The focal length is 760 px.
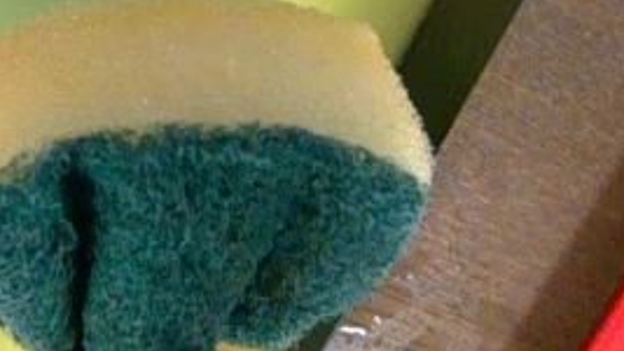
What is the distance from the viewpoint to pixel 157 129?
6.2 cm

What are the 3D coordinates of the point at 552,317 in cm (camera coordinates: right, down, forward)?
(8.2, 4.9, 29.6)

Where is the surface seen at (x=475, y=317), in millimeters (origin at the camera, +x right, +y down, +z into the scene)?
(54, 48, 287)

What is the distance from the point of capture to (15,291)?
69 mm

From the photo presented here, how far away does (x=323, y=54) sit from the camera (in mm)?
70

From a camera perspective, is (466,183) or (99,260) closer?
(99,260)

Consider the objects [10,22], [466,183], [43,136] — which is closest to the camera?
[43,136]

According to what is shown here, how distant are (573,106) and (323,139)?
0.754 feet

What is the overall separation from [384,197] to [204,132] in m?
0.020

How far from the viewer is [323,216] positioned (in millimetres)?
74

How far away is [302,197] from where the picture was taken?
72mm

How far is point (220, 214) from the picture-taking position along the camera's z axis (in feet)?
0.227

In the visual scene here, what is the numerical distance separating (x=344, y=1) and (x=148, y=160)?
18.9 cm

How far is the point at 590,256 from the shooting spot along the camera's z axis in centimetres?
29.4

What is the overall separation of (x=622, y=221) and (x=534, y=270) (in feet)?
0.117

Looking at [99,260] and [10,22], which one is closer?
[99,260]

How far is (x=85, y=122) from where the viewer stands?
0.200 ft

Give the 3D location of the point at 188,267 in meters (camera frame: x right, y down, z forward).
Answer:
(-0.012, 0.009, 0.071)

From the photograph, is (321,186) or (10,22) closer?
(321,186)

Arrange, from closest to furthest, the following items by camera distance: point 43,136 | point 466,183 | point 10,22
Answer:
1. point 43,136
2. point 10,22
3. point 466,183

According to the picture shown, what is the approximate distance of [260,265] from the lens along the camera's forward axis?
0.078 metres

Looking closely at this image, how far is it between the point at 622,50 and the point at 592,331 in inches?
3.93
